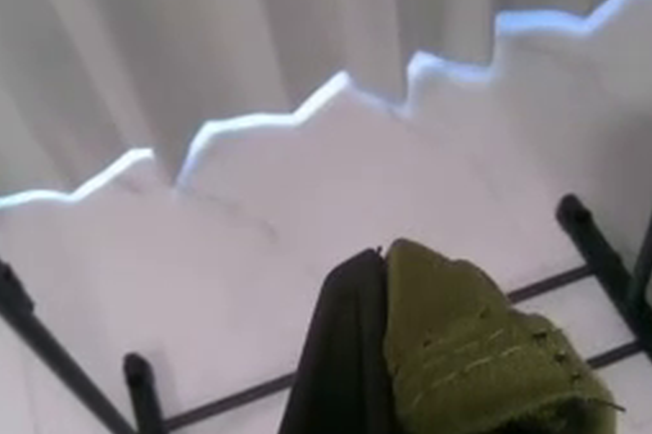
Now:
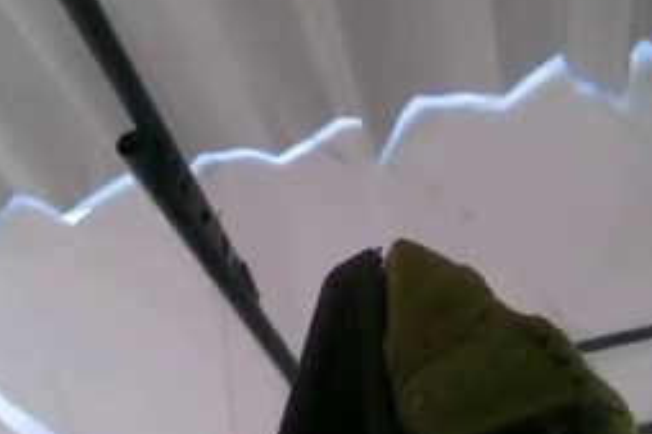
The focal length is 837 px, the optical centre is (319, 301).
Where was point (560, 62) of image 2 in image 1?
[344, 78]
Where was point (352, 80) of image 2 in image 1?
[139, 110]
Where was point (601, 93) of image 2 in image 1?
[386, 104]
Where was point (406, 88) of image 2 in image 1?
[196, 114]
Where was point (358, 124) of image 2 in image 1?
[150, 154]
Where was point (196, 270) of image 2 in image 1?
out of view
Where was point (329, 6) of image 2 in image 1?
[100, 27]
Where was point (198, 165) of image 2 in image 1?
out of view
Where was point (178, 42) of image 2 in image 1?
out of view
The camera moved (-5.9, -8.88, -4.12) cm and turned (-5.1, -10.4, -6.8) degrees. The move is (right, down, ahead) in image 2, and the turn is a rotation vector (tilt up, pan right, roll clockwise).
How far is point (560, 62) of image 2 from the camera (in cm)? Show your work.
Match in image 1: (344, 78)
Lens distortion: small
Without the rotation = (344, 78) rotated by (5.1, 10.4, 6.8) degrees = (534, 3)
Disparity in y = 3 - 62 = -59 px
Pixels from centre = 3 - 301 = -298 px
Depth = (focal length * move down - pixels from centre * move ahead) / disparity = (837 * (-8.88) - (-298) * (-4.12)) / (-59) = (-7432.56 - 1227.76) / (-59) = -8660.32 / (-59) = 146.8 cm
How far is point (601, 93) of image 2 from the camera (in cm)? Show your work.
Match in image 1: (386, 104)
Lens distortion: small
Without the rotation = (386, 104) rotated by (5.1, 10.4, 6.8) degrees = (576, 34)
Disparity in y = 34 - 93 = -59 px
Pixels from centre = 34 - 301 = -267 px
Depth = (focal length * move down - pixels from centre * move ahead) / disparity = (837 * (-8.88) - (-267) * (-4.12)) / (-59) = (-7432.56 - 1100.04) / (-59) = -8532.6 / (-59) = 144.6 cm
